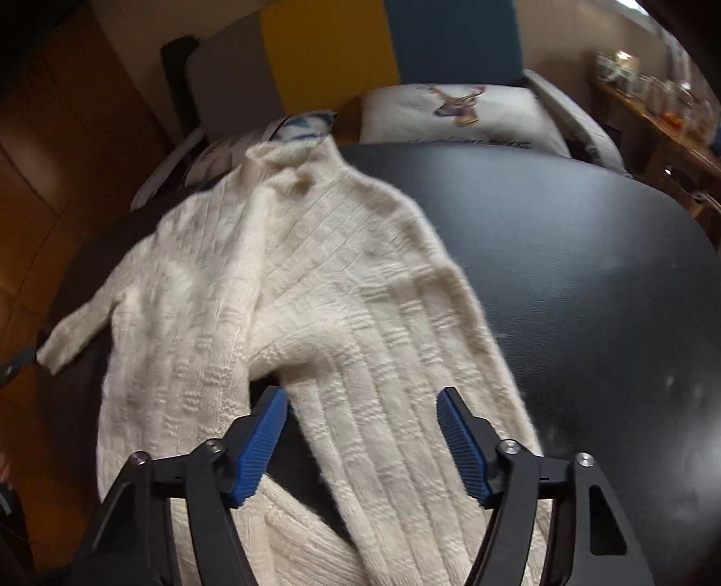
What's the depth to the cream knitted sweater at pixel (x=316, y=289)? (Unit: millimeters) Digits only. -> 228
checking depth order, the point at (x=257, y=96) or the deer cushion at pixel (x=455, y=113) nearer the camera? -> deer cushion at pixel (x=455, y=113)
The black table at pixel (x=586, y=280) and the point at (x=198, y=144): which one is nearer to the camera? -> black table at pixel (x=586, y=280)
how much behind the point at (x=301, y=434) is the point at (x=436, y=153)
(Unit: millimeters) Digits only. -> 131
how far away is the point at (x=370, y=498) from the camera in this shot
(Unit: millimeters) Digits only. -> 150
